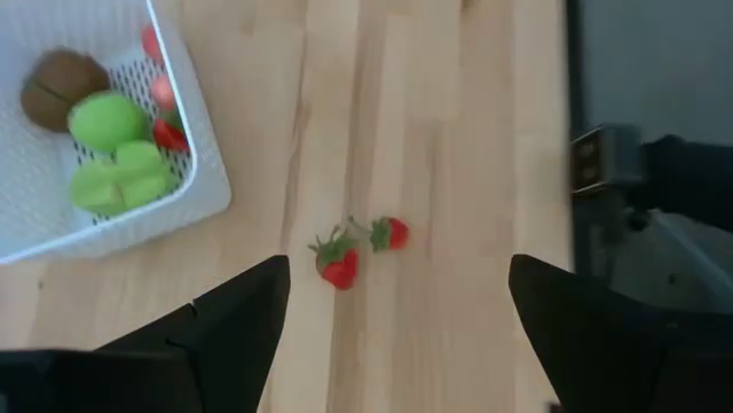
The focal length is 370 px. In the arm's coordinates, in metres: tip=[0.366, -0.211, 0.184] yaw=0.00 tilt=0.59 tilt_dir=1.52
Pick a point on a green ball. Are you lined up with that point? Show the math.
Green ball: pixel (108, 121)
Spot straight below the gripper: (375, 291)
Gap right in the picture ≈ -0.201 m
Gap up in the picture ≈ 0.124 m
Picture right, in the arm's axes = (cos(yaw), sin(yaw)) = (cos(0.00), sin(0.00)) = (1.000, 0.000)
Picture up, in the arm's axes = (-sin(yaw), cos(yaw)) = (0.000, 1.000)
Move = gap right × picture right + gap up × picture up = -0.201 × (1.000, 0.000) + 0.124 × (0.000, 1.000) = (-0.201, 0.124) m
Goal = tip + move = (0.366, -0.211) + (-0.201, 0.124) = (0.165, -0.087) m
Distance to move = √((-0.201)² + 0.124²) = 0.236 m
Lined up (within 0.02 m)? 0.236 ≥ 0.02, so no
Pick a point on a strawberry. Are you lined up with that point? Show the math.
Strawberry: pixel (337, 256)
Spot straight below the gripper: (375, 291)
Gap right in the picture ≈ -0.030 m
Gap up in the picture ≈ 0.026 m
Picture right, in the arm's axes = (cos(yaw), sin(yaw)) = (cos(0.00), sin(0.00)) = (1.000, 0.000)
Picture up, in the arm's axes = (-sin(yaw), cos(yaw)) = (0.000, 1.000)
Move = gap right × picture right + gap up × picture up = -0.030 × (1.000, 0.000) + 0.026 × (0.000, 1.000) = (-0.030, 0.026) m
Goal = tip + move = (0.366, -0.211) + (-0.030, 0.026) = (0.336, -0.185) m
Distance to move = √((-0.030)² + 0.026²) = 0.040 m
Lined up (within 0.02 m)? 0.040 ≥ 0.02, so no
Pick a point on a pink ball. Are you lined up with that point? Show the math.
Pink ball: pixel (162, 90)
Spot straight below the gripper: (375, 291)
Gap right in the picture ≈ -0.173 m
Gap up in the picture ≈ 0.159 m
Picture right, in the arm's axes = (cos(yaw), sin(yaw)) = (cos(0.00), sin(0.00)) = (1.000, 0.000)
Picture up, in the arm's axes = (-sin(yaw), cos(yaw)) = (0.000, 1.000)
Move = gap right × picture right + gap up × picture up = -0.173 × (1.000, 0.000) + 0.159 × (0.000, 1.000) = (-0.173, 0.159) m
Goal = tip + move = (0.366, -0.211) + (-0.173, 0.159) = (0.193, -0.052) m
Distance to move = √((-0.173)² + 0.159²) = 0.235 m
Lined up (within 0.02 m)? 0.235 ≥ 0.02, so no
